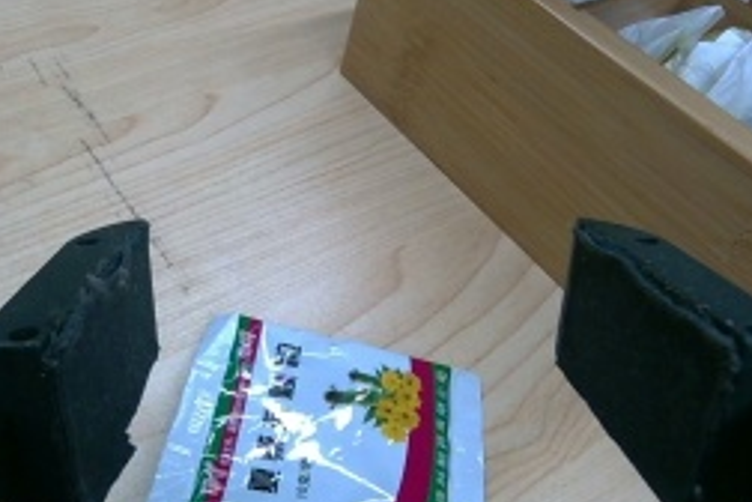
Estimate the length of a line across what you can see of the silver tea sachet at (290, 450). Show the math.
Real span ≈ 8.1 cm
Endpoints: (174, 424), (483, 494)
Span in the image = sqrt((483 - 174)^2 + (494 - 424)^2) = 317 px
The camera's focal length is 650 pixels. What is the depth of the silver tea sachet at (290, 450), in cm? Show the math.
Depth = focal length * real span / span in the image = 650 * 8.1 / 317 = 16.6 cm
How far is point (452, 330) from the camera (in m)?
0.203
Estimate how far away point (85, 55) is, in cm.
25.3
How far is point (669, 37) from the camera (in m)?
0.198
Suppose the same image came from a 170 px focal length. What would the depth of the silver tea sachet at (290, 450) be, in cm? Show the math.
Depth = focal length * real span / span in the image = 170 * 8.1 / 317 = 4.3 cm
